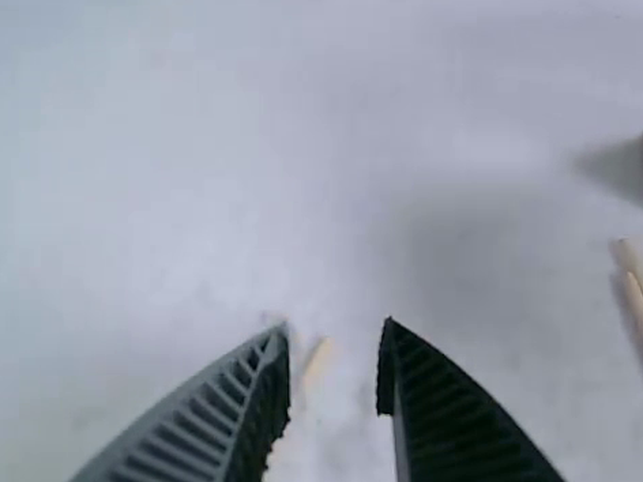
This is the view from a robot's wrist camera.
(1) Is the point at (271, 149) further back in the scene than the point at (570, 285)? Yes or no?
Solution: yes
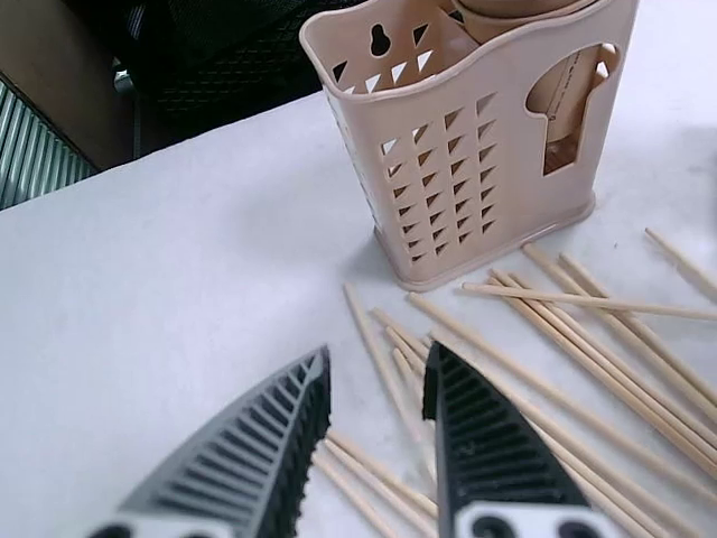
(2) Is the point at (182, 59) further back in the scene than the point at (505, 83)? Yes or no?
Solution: yes
